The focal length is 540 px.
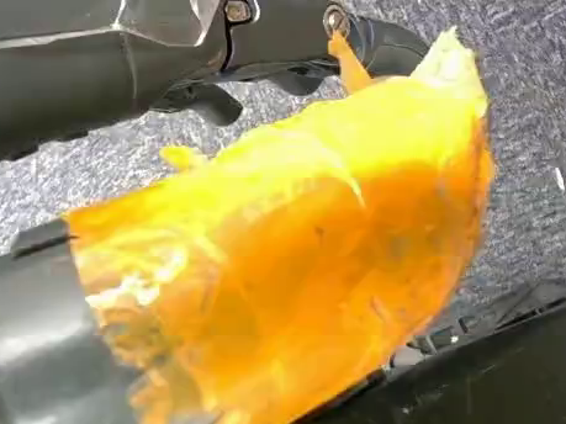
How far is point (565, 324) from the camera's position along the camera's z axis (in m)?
0.167

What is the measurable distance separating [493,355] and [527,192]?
1.599ft

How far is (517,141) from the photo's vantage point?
23.07 inches

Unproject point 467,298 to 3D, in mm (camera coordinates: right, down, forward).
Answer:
(209, 99, 599)

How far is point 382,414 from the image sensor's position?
0.113 m

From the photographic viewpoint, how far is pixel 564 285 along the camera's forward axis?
0.552 metres

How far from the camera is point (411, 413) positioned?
11.7 cm

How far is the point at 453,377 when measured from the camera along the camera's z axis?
13.0cm

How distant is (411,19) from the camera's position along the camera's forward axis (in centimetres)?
65.7

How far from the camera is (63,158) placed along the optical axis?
3.164ft

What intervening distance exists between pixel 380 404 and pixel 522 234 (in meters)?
0.520

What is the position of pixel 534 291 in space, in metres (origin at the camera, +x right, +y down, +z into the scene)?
(0.269, 0.085, 0.563)

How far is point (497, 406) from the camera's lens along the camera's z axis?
5.18 inches

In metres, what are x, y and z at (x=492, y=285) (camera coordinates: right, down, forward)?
(0.233, 0.082, 0.587)
